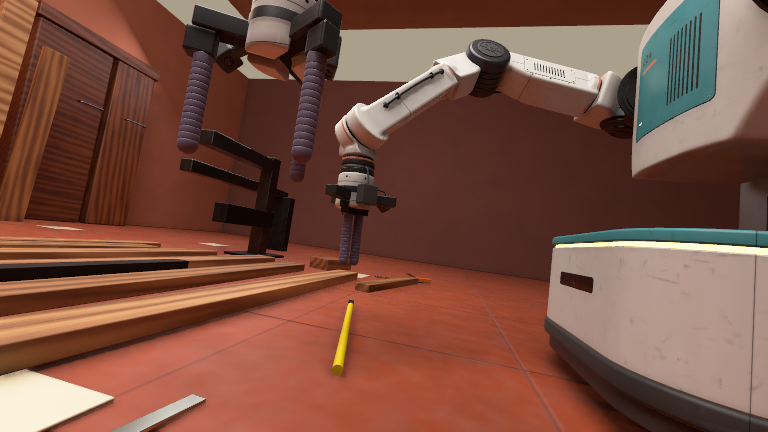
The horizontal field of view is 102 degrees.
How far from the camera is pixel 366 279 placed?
1545 mm

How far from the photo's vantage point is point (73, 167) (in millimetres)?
2511

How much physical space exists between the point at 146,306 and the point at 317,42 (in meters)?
0.520

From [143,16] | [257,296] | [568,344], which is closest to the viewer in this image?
[568,344]

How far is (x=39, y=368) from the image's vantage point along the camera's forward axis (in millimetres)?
360

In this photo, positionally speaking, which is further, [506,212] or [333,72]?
[506,212]

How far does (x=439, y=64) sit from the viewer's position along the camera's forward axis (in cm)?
68.4

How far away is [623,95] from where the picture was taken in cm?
68.3

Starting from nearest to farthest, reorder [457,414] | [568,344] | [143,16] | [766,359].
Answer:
1. [766,359]
2. [457,414]
3. [568,344]
4. [143,16]

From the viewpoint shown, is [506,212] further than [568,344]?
Yes

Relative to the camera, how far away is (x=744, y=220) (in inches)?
22.60

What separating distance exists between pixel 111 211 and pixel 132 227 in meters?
0.233

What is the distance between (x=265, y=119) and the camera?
4.568 meters

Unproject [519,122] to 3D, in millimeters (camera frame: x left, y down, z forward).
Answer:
(-1654, -1141, 3805)

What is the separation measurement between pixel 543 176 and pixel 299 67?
391.6 centimetres

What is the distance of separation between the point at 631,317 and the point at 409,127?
393.8 cm

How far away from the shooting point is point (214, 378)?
1.284 feet

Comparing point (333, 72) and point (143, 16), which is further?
point (143, 16)

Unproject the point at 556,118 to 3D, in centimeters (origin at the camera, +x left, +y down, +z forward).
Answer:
(-205.9, -116.4, 372.0)

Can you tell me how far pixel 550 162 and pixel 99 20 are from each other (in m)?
4.718

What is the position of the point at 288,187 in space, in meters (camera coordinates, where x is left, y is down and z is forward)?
(1.339, -0.400, 4.369)

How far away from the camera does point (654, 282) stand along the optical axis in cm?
35.0

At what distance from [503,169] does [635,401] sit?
12.140ft
